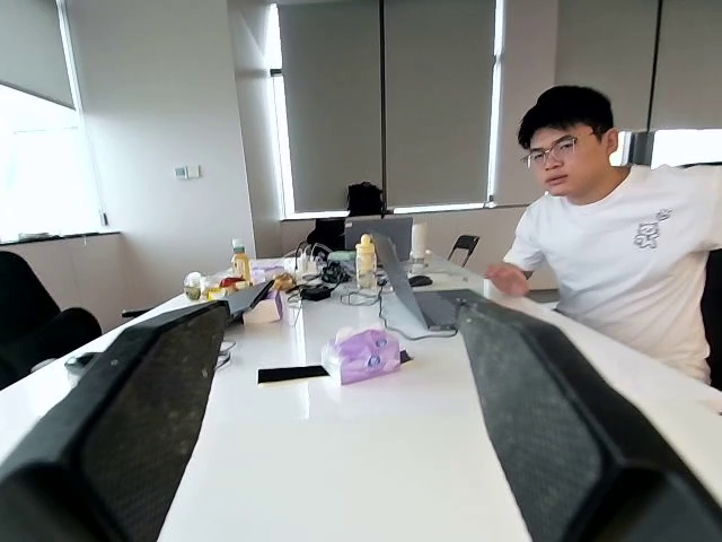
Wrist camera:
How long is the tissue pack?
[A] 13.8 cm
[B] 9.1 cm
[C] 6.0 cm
[A]
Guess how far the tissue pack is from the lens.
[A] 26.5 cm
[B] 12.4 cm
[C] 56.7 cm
[C]
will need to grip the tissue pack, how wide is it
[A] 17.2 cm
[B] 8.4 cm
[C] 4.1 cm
[B]
